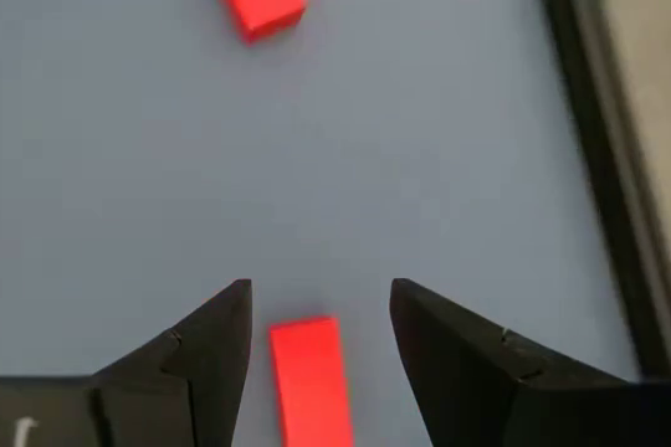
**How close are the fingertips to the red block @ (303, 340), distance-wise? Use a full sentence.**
Distance from the claw tips to the red block @ (303, 340) is estimated at 6.9 cm.

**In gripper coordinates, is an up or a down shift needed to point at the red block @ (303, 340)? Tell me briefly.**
You'd move down.

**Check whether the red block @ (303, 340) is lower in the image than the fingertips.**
Yes.

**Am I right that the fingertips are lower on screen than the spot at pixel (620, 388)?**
No.

